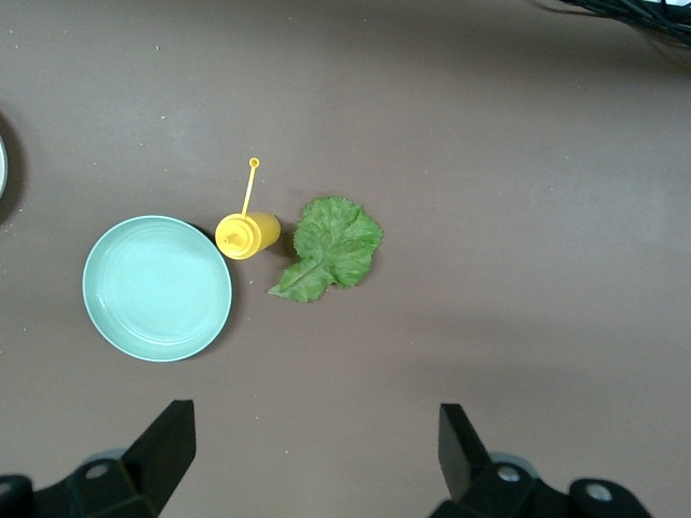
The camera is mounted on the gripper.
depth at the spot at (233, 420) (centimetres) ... 59.9
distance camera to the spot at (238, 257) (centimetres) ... 43.3
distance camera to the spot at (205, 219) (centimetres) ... 56.8
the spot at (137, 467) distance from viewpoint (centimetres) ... 11.2
